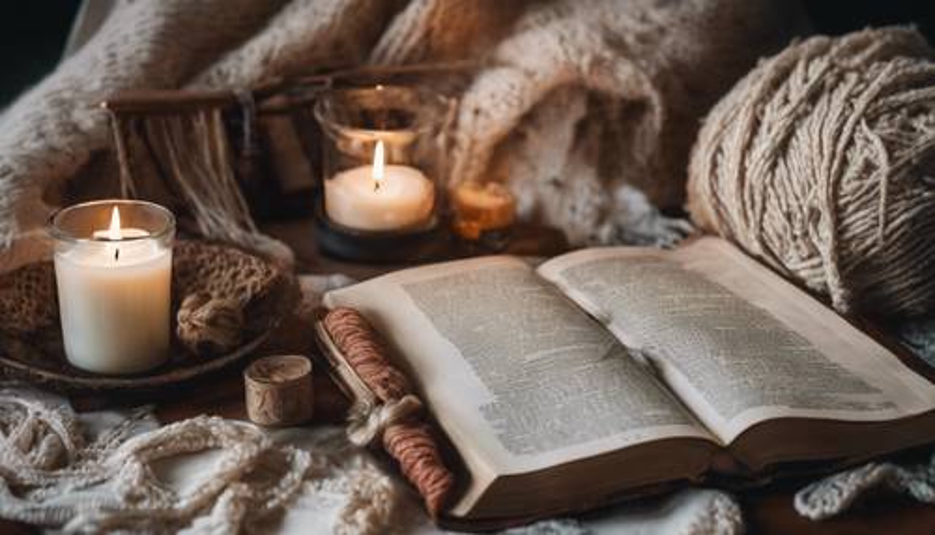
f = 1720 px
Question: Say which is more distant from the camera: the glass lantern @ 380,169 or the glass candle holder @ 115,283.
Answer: the glass lantern

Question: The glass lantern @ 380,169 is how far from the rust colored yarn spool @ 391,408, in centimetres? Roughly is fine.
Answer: 25 centimetres

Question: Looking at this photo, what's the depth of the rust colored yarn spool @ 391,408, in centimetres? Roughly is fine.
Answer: 85 centimetres

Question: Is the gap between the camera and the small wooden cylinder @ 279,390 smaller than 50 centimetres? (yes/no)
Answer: no

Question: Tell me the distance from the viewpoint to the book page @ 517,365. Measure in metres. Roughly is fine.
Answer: 0.89 metres

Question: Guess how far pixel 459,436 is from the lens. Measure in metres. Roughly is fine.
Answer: 0.84 metres

